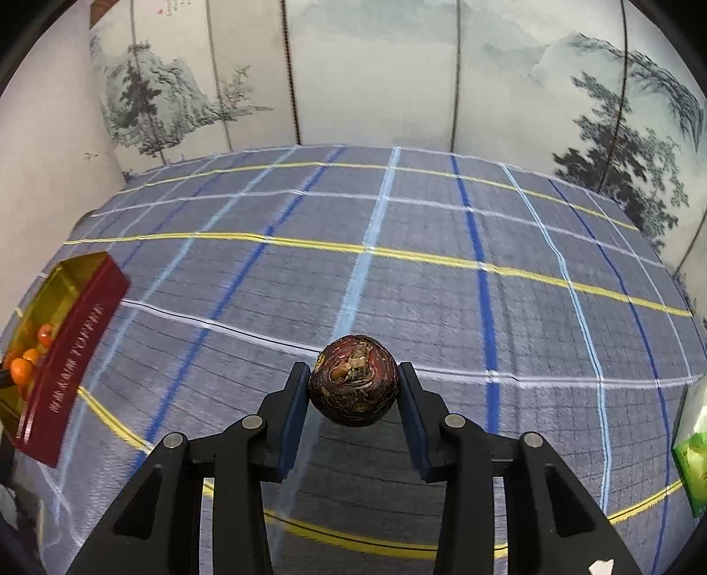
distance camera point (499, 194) around 32.0 cm
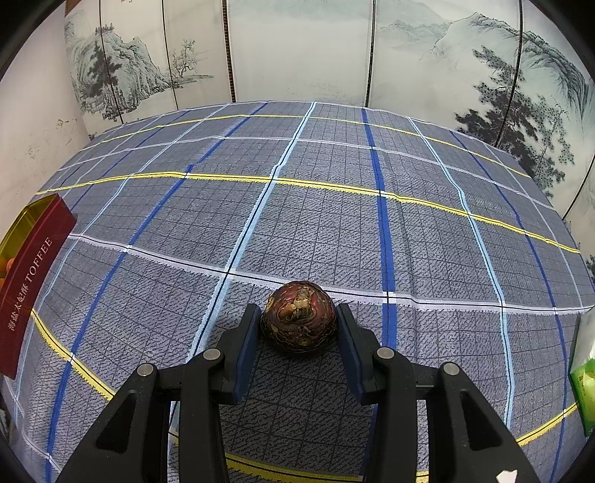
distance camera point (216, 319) around 12.5 cm
